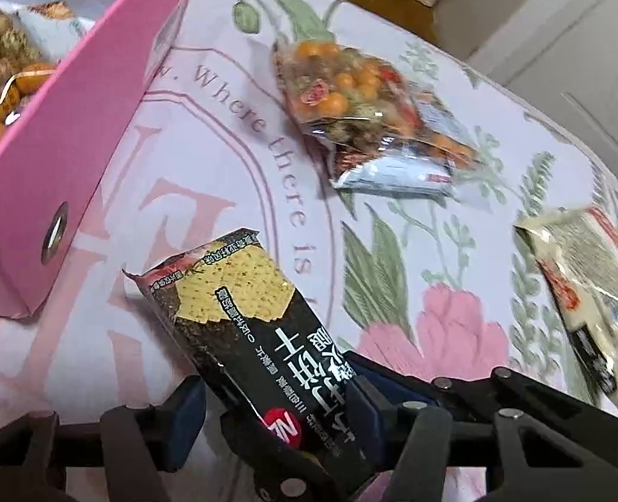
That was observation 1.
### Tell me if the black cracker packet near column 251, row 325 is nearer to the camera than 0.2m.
yes

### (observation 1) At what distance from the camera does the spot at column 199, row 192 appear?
approx. 0.224m

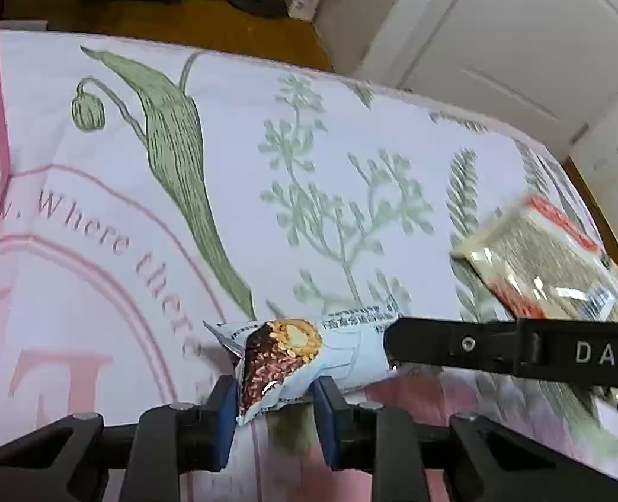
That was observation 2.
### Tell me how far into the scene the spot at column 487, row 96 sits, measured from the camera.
approx. 1.316m

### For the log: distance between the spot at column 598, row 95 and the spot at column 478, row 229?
approx. 1.471m

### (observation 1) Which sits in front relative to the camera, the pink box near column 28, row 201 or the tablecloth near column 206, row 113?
the pink box

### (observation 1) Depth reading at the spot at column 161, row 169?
approx. 0.221m

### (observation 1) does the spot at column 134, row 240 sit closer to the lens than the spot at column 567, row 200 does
yes

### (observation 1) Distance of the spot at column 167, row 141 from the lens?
approx. 0.229m

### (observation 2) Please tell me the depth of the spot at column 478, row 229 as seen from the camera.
approx. 0.331m

